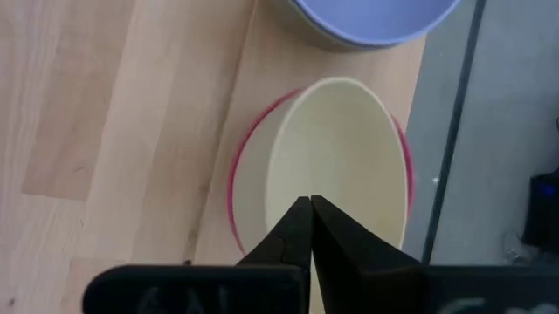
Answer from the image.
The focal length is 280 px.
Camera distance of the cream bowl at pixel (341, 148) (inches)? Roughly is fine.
About 9 in
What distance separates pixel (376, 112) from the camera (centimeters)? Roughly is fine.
About 21 cm
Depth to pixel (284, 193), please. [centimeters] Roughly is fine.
About 23 cm
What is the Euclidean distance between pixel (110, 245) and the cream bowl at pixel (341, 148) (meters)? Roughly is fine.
About 0.23 m
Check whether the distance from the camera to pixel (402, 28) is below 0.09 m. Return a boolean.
False
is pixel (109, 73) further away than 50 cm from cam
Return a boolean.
False
